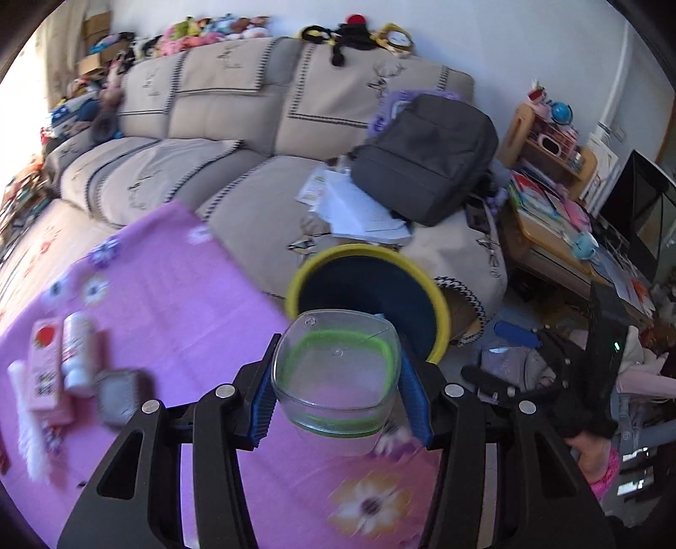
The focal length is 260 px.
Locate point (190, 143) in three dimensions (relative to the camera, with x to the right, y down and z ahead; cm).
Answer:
(-70.6, -65.8, 100.0)

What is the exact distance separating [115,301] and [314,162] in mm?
923

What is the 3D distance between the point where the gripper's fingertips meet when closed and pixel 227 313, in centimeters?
17.9

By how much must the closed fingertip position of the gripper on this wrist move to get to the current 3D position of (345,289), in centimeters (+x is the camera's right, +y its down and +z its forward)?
(1.7, -1.7, 33.2)

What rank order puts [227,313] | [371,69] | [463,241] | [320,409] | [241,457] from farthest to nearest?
[371,69] → [463,241] → [227,313] → [241,457] → [320,409]

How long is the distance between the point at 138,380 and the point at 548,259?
103.8 centimetres

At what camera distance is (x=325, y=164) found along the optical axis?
3.083 ft

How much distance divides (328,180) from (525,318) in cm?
135.6

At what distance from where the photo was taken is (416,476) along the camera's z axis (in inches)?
7.30

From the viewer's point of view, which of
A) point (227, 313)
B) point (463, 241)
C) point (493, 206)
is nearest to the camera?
point (227, 313)

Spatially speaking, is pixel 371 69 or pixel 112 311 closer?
pixel 112 311

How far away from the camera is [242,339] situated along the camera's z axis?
25.0cm

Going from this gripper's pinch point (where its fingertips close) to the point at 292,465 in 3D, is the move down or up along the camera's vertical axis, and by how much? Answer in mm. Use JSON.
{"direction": "down", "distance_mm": 128}

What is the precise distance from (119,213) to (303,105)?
3.040 ft

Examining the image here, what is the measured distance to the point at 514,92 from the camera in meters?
0.776

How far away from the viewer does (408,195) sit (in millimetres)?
637

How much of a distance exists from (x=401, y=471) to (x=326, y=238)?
600 millimetres

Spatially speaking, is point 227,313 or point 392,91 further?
point 392,91

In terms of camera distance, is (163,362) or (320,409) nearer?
(320,409)

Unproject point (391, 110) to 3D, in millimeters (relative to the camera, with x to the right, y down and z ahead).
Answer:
(202, -614, 792)

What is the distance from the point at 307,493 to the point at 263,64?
1.369m

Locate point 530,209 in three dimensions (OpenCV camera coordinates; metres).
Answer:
(0.657, -0.235, 0.678)

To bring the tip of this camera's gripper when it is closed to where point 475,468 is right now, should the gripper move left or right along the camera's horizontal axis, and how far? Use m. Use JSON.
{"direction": "right", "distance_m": 0.033}

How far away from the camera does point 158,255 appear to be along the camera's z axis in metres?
0.292

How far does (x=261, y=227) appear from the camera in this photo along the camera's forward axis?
2.341 ft

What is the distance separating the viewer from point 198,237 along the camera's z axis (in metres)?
0.325

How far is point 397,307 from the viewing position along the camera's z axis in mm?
468
